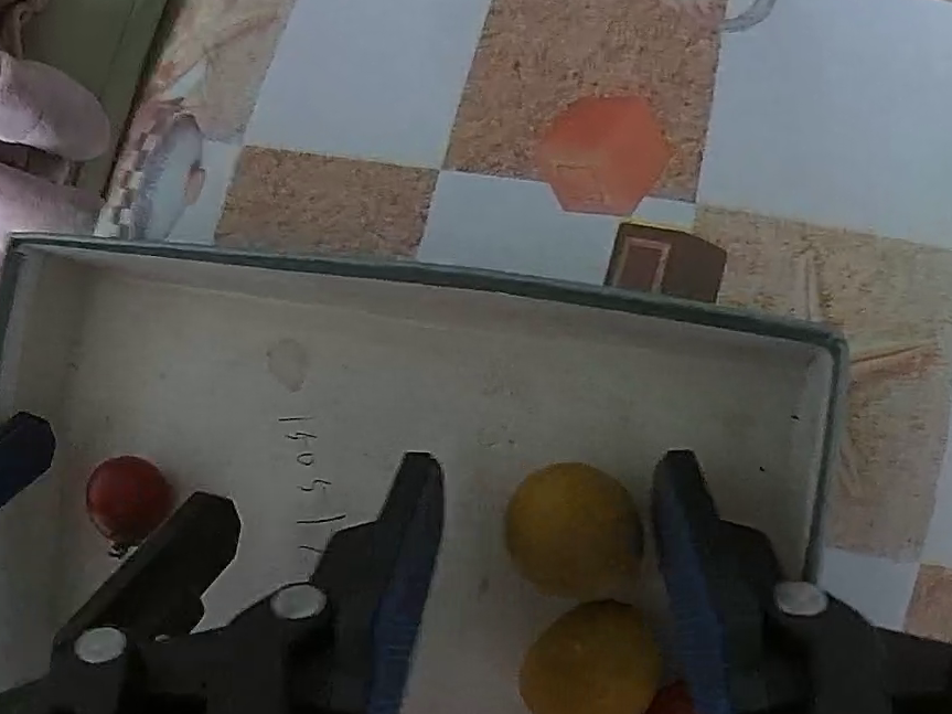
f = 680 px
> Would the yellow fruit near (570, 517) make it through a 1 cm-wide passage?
no
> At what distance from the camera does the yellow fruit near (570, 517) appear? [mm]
Close to 116 mm.
